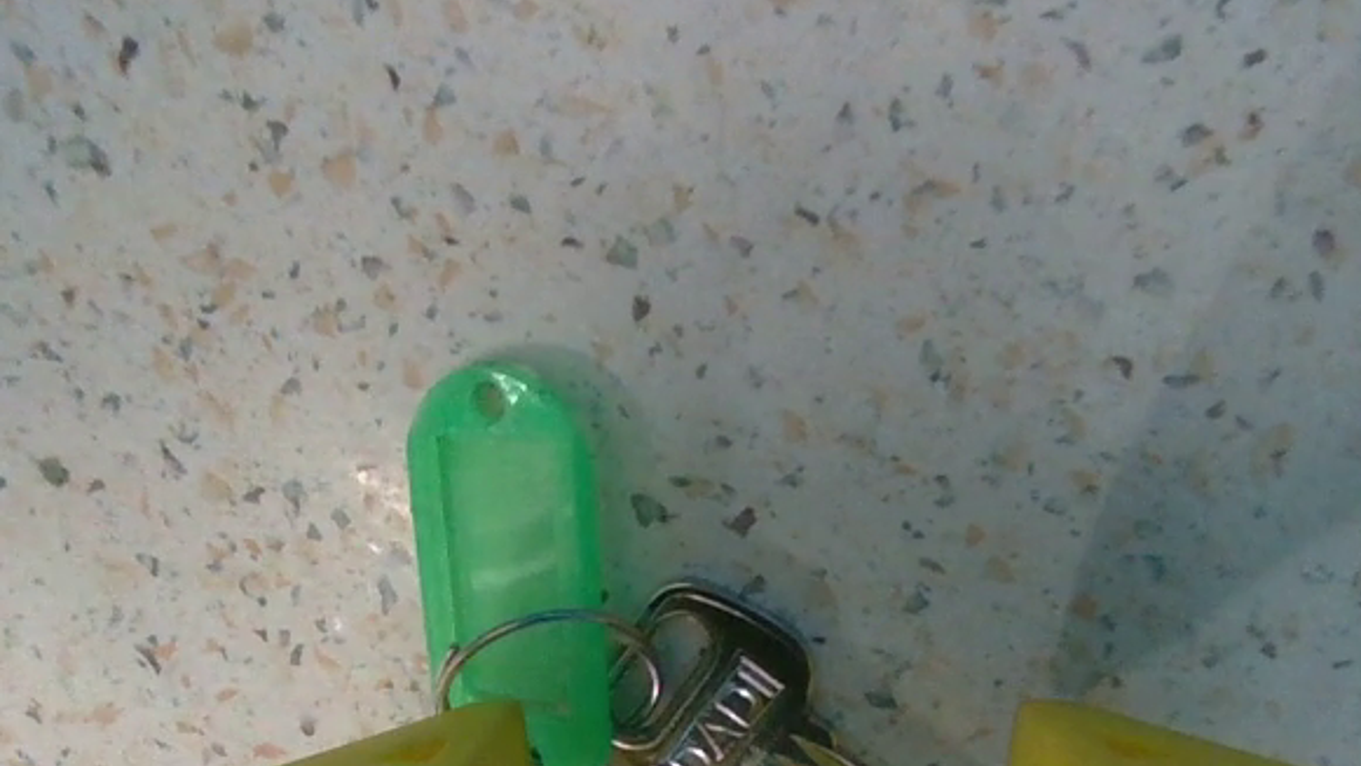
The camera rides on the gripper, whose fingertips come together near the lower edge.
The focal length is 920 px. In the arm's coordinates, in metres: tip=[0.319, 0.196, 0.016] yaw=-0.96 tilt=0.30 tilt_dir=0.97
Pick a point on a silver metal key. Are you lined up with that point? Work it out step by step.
Silver metal key: at (729, 727)
Where the gripper would land: (770, 725)
Error right in the picture ≈ -0.004 m
Error up in the picture ≈ -0.001 m
Picture right, in the arm's axes = (cos(yaw), sin(yaw)) = (cos(-0.96), sin(-0.96)) = (0.574, -0.819)
Picture up, in the arm's axes = (-sin(yaw), cos(yaw)) = (0.819, 0.574)
Move = error right × picture right + error up × picture up = -0.004 × (0.574, -0.819) + (-0.001) × (0.819, 0.574) = (-0.003, 0.003) m
Goal = tip + move = (0.319, 0.196) + (-0.003, 0.003) = (0.316, 0.199) m
Distance to move = √((-0.003)² + 0.003²) = 0.004 m
Lined up (within 0.02 m)? 0.004 < 0.02, so yes
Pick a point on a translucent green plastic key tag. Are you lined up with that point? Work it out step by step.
Translucent green plastic key tag: at (504, 542)
Where the gripper would land: (770, 725)
Error right in the picture ≈ -0.028 m
Error up in the picture ≈ 0.019 m
Picture right, in the arm's axes = (cos(yaw), sin(yaw)) = (cos(-0.96), sin(-0.96)) = (0.574, -0.819)
Picture up, in the arm's axes = (-sin(yaw), cos(yaw)) = (0.819, 0.574)
Move = error right × picture right + error up × picture up = -0.028 × (0.574, -0.819) + 0.019 × (0.819, 0.574) = (-0.001, 0.034) m
Goal = tip + move = (0.319, 0.196) + (-0.001, 0.034) = (0.318, 0.230) m
Distance to move = √((-0.001)² + 0.034²) = 0.034 m
Lined up (within 0.02 m)? 0.034 ≥ 0.02, so no
